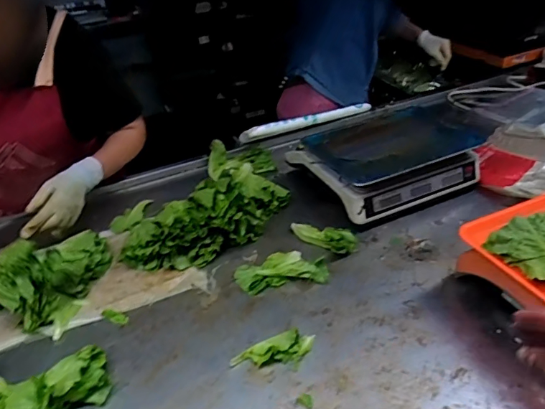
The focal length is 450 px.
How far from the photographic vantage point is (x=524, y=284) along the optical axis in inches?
23.34

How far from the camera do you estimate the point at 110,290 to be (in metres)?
0.817

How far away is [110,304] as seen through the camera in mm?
785

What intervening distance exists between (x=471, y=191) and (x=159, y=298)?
2.243 ft

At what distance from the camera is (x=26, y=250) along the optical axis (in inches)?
27.77

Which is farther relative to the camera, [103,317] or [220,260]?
[220,260]

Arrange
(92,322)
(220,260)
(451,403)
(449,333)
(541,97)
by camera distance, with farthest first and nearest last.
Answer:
(541,97) → (220,260) → (92,322) → (449,333) → (451,403)

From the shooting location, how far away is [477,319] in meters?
0.701

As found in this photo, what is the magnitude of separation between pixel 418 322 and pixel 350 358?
12.8 centimetres

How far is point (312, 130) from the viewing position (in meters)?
1.275

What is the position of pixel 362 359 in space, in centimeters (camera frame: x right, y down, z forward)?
(13.1, 22.7, 65.0)

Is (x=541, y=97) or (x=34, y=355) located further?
(x=541, y=97)

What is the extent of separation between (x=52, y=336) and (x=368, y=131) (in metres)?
0.748

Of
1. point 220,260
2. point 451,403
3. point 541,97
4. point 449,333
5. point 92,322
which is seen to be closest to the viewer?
point 451,403

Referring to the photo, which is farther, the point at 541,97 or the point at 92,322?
the point at 541,97

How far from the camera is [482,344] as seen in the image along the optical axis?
662mm

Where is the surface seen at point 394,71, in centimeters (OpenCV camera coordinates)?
(53.7, -58.6, 195.9)

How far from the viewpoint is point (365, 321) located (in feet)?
2.316

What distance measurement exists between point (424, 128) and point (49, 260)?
2.628 ft

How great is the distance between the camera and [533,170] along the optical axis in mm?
1034

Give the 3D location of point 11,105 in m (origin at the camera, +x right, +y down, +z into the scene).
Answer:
(-0.512, -0.195, 0.876)

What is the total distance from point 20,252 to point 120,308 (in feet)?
0.599

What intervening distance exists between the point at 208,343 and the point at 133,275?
0.235m
